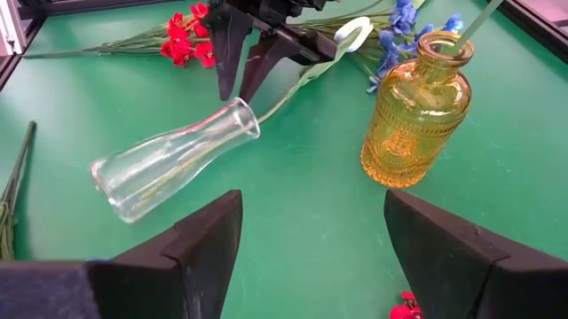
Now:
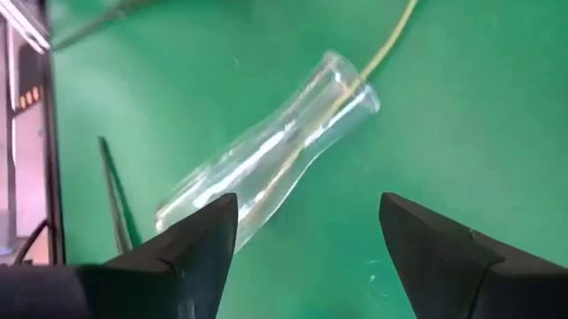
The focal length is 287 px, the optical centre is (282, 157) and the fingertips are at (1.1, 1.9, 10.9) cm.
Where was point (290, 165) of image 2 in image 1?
[196, 159]
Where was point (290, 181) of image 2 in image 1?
[197, 168]
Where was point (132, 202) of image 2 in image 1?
[36, 171]
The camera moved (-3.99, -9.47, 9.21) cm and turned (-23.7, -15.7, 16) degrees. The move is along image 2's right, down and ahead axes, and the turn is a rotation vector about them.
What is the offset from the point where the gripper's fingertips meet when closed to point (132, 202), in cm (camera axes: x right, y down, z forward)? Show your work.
Same point in image 1: (36, 171)
Lens distortion: small
With the camera's turn undone = (36, 171) rotated by (23.7, 15.7, -16) degrees = (141, 106)
Parallax in y = 106 - 202 = -96 px
Pixels from centre = 106 - 157 = -51 px
Depth = (focal length · move down - pixels from centre · move ahead) / parallax = (287 · (-9.47) - (-51) · 9.21) / (-96) = (-2717.89 - (-469.71)) / (-96) = -2248.18 / (-96) = 23.4 cm
Right of the camera = (x - centre x) · depth / focal length = (132 - 282) · 23.4 / 287 = -12.2 cm
Down from the camera = (y - centre y) · depth / focal length = (202 - 157) · 23.4 / 287 = 3.7 cm
Offset = (right, down, depth) - fingertips = (-12.2, 3.7, 23.4) - (1.1, 1.9, 10.9) = (-13.3, 1.8, 12.5) cm
Would the fingertips close on that exact spot? no
